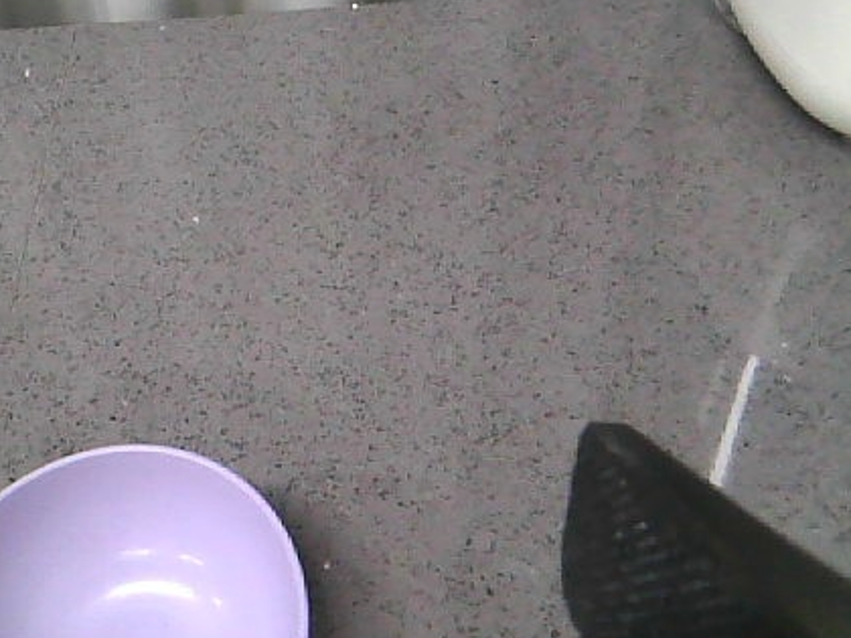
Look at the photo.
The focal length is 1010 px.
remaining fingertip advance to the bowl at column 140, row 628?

Around 0.200 meters.

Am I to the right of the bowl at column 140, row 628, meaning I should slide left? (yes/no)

Yes.

